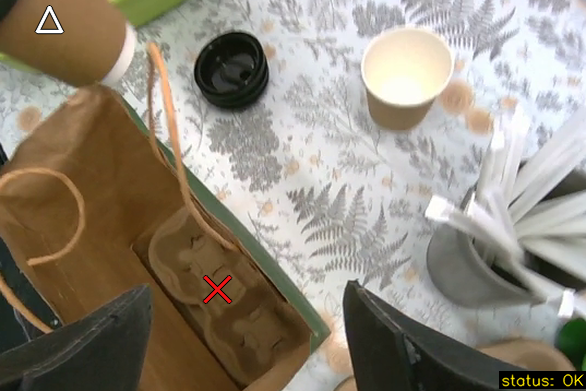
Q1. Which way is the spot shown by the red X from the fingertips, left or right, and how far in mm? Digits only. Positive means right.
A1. -36

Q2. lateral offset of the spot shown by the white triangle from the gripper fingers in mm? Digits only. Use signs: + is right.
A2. -121

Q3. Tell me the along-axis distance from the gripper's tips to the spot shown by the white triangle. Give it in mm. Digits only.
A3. 185

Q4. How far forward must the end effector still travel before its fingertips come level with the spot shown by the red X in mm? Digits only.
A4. 176

